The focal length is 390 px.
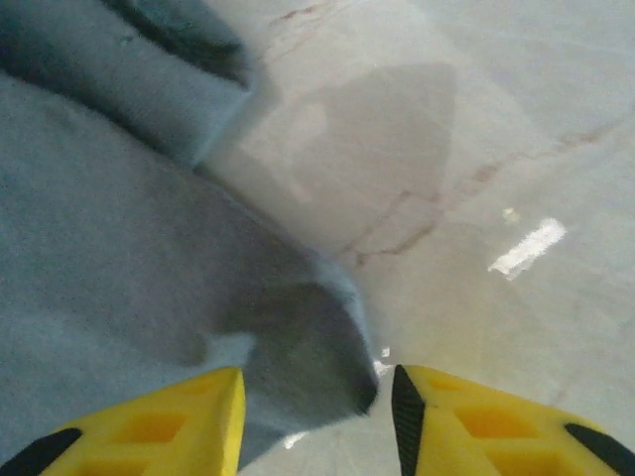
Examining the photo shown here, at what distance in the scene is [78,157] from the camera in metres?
0.091

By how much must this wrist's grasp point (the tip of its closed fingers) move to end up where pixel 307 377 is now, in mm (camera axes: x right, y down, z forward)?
(-3, 1, 8)

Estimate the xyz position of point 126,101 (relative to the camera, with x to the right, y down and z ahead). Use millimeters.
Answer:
(-43, -32, 89)

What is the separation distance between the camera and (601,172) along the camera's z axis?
3.15 inches

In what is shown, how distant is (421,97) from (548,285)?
5.1 cm

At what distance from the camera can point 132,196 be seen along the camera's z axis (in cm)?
9.3

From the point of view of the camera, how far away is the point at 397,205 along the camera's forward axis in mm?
89

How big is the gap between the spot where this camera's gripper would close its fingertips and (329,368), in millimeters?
8

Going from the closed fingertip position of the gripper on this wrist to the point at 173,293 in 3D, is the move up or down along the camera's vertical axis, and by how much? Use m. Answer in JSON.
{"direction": "up", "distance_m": 0.021}

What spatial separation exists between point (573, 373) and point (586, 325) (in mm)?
13

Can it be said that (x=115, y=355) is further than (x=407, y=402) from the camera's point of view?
Yes

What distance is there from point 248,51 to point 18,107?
55mm

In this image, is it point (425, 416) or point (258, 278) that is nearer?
point (425, 416)

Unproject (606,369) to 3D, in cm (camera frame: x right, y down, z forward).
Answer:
(6.9, 3.1, 9.1)

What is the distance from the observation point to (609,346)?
0.294 ft

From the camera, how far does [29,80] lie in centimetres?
9.0

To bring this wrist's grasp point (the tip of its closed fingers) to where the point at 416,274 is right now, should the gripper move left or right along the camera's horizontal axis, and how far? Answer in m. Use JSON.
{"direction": "right", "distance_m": 0.023}

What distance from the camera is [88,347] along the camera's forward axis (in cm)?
10.5

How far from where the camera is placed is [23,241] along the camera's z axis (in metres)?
0.098

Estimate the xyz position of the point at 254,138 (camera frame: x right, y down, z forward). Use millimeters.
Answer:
(-13, -23, 90)

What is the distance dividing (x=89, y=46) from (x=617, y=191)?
0.390 ft

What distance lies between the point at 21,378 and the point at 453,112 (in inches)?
5.32

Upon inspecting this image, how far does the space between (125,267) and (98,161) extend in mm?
27

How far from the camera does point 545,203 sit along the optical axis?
8.4cm
